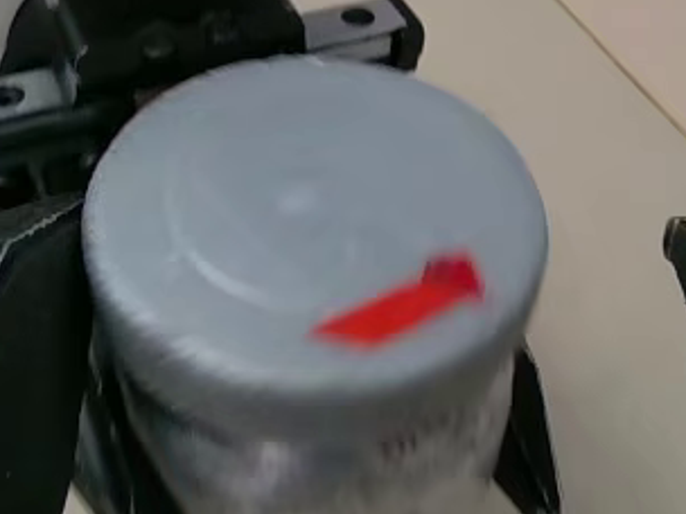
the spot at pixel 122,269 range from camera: 86 millimeters
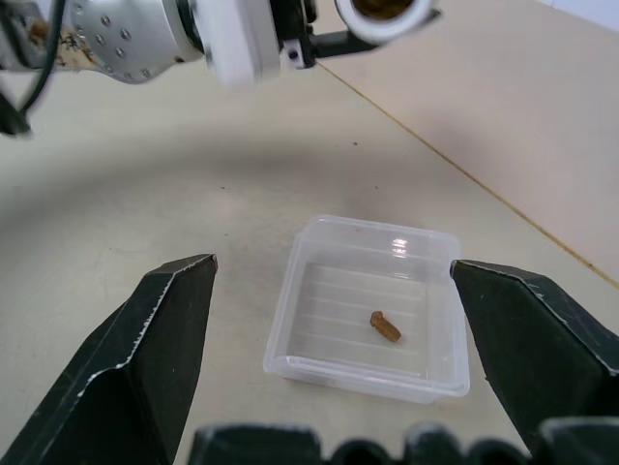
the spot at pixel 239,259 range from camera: 267 millimeters
